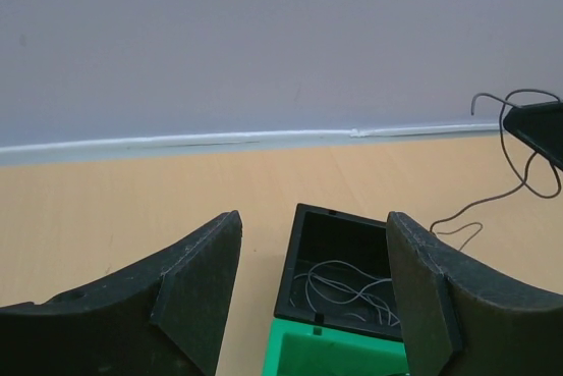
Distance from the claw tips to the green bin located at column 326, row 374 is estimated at 23.2 centimetres.
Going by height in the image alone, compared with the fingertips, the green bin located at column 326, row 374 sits lower.
